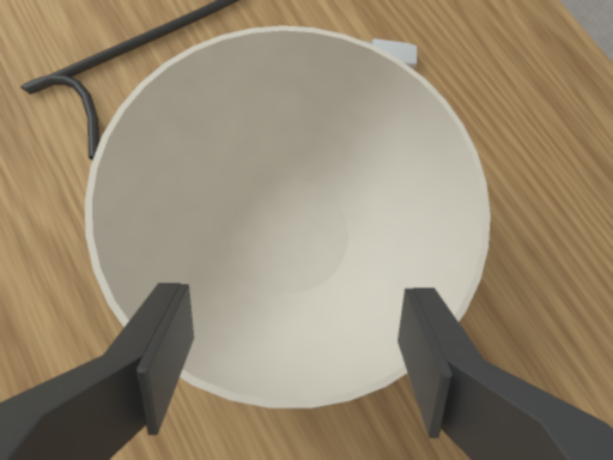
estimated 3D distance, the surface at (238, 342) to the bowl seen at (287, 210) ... 0.088 m
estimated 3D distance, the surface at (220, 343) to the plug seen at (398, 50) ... 0.234 m
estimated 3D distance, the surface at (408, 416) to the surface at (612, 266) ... 0.169 m
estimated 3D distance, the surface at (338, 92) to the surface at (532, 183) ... 0.151 m
